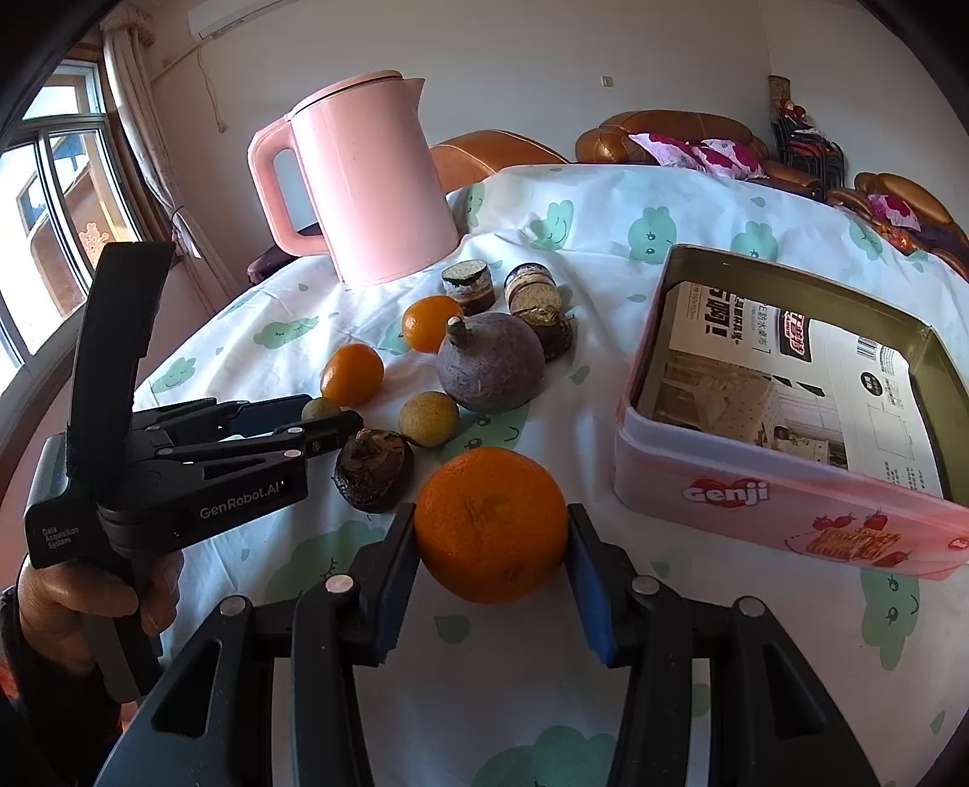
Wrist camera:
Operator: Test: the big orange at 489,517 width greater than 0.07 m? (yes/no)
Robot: no
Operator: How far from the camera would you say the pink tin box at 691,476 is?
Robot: 11 cm
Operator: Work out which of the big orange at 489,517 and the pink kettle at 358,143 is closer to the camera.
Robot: the big orange
